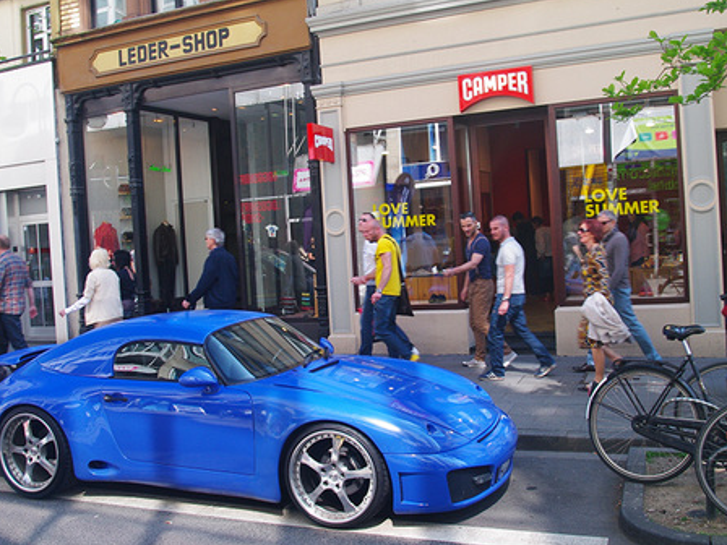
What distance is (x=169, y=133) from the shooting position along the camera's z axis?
14.0 metres

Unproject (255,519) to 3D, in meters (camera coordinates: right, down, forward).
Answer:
(-0.71, 1.63, 4.92)

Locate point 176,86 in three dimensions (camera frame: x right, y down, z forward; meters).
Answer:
(-3.21, -3.18, 12.57)

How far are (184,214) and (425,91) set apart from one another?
6351 millimetres

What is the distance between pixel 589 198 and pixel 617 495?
5261 millimetres

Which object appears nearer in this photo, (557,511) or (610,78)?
(557,511)

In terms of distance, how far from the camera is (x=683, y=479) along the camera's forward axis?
5015mm

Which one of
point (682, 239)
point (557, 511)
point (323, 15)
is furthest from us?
point (323, 15)

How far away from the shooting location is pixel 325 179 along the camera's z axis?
10.9 meters

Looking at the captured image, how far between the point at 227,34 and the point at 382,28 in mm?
2764

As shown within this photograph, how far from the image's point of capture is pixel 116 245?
1307 cm

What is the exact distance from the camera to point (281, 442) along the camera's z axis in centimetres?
474

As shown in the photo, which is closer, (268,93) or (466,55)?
(466,55)

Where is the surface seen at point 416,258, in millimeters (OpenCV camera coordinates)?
(758, -201, 10649)

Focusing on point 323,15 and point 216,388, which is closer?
point 216,388

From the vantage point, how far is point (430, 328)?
1036 cm

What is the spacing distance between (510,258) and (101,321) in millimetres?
5026

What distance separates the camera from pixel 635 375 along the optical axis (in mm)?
5197

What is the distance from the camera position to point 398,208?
10.6 metres

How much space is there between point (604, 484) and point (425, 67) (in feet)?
21.7

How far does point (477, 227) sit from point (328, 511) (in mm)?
5070

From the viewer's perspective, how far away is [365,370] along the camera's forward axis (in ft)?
18.1

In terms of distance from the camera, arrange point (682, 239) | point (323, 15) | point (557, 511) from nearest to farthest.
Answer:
point (557, 511) < point (682, 239) < point (323, 15)
